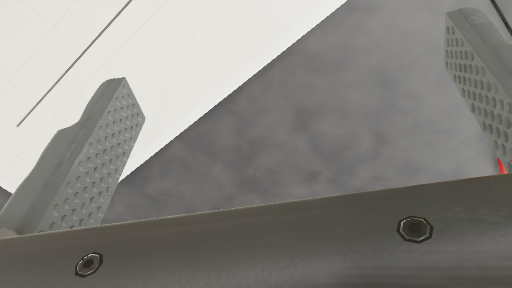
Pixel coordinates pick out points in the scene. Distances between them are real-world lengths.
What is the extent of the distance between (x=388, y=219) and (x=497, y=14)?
0.409 meters

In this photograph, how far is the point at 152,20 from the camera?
1.308 ft

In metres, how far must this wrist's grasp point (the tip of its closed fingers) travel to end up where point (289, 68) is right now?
0.293

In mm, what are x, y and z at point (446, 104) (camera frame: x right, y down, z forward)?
(205, -43, 453)

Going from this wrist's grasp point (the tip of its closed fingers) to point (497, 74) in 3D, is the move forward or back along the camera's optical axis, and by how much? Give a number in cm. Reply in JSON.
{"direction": "back", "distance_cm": 4.8}

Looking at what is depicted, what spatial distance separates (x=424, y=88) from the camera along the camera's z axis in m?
0.442

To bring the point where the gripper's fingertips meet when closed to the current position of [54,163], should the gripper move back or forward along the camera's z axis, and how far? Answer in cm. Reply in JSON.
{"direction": "back", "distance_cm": 3.2}

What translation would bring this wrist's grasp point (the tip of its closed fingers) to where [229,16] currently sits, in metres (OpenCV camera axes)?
(-0.033, -0.093, 0.241)

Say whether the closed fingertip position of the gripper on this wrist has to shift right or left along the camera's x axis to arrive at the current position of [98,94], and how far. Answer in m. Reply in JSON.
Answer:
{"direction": "left", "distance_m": 0.063}

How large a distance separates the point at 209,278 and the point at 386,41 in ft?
1.298

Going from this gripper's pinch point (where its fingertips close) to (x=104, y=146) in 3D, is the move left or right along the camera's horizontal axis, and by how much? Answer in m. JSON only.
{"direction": "left", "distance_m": 0.056}

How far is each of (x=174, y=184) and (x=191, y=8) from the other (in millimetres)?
247

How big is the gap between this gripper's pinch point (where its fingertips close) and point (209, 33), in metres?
0.271

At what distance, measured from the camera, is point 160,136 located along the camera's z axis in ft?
1.594

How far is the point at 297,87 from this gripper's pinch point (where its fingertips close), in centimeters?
30.4

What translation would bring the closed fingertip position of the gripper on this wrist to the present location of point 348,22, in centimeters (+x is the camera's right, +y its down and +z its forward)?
(8.0, -9.0, 25.2)

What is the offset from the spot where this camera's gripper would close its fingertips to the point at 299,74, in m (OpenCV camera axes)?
(0.037, -0.047, 0.290)

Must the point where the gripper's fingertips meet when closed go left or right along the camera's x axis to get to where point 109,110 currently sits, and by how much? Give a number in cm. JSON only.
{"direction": "left", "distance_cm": 5.7}

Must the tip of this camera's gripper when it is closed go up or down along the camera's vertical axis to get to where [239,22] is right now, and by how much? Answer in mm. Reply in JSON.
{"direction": "up", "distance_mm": 88}

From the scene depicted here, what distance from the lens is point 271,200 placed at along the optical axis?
0.561 metres
